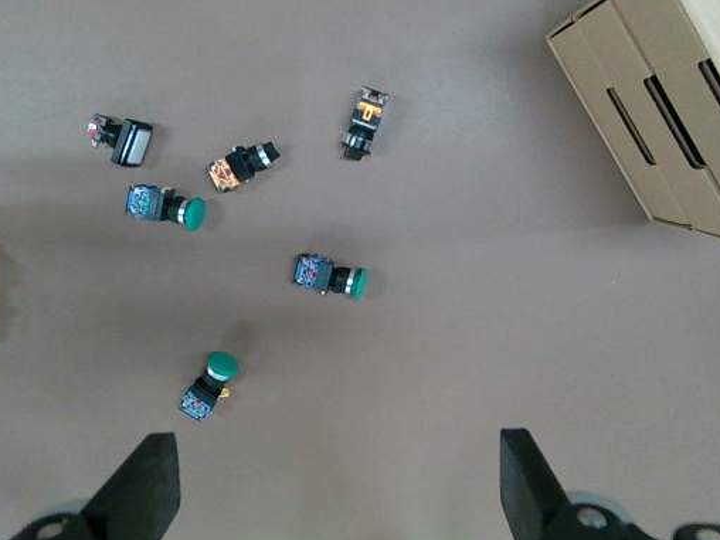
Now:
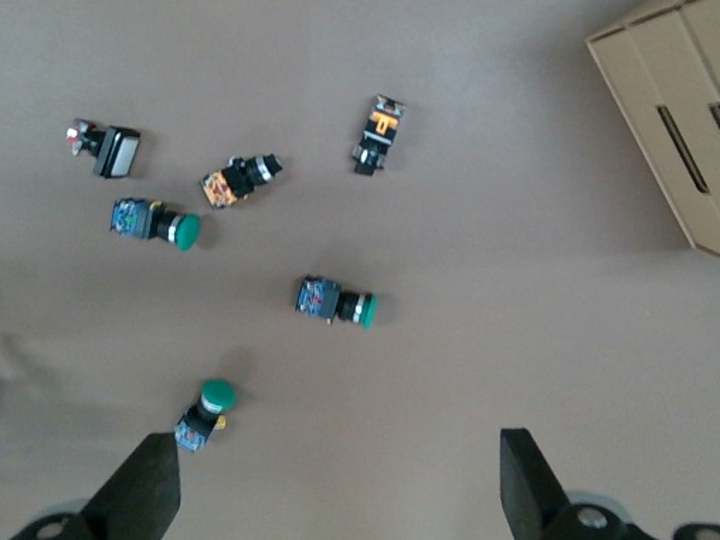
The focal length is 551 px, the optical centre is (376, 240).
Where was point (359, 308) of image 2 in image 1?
[350, 280]
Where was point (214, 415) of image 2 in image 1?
[219, 385]
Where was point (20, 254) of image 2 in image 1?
[42, 238]
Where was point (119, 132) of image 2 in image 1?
[134, 125]
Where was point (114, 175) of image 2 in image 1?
[129, 163]
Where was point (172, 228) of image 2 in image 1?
[181, 210]
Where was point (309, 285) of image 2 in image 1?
[305, 260]
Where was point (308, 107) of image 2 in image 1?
[302, 100]
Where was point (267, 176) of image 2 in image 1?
[266, 162]
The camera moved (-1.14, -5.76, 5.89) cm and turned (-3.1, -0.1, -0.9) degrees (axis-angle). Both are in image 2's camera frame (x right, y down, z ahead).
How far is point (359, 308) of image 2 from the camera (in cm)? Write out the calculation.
In image 1: (350, 280)
Lens distortion: small
Corrected for the turn = (350, 280) rotated by (3.1, 0.1, 0.9) degrees = (351, 250)
Shift in y = 250 - 308 = -58 px
Pixels from centre = 250 - 240 = 10 px
Depth = (focal length * move down - pixels from centre * move ahead) / shift = (551 * (-5.76) - 10 * 5.89) / (-58) = (-3173.76 - 58.9) / (-58) = -3232.66 / (-58) = 55.7 cm
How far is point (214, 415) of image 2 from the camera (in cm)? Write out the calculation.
In image 1: (219, 385)
Lens distortion: small
Corrected for the turn = (219, 385) rotated by (3.1, 0.1, 0.9) degrees = (220, 351)
Shift in y = 351 - 415 = -64 px
Pixels from centre = 351 - 240 = 111 px
Depth = (focal length * move down - pixels from centre * move ahead) / shift = (551 * (-5.76) - 111 * 5.89) / (-64) = (-3173.76 - 653.79) / (-64) = -3827.55 / (-64) = 59.8 cm
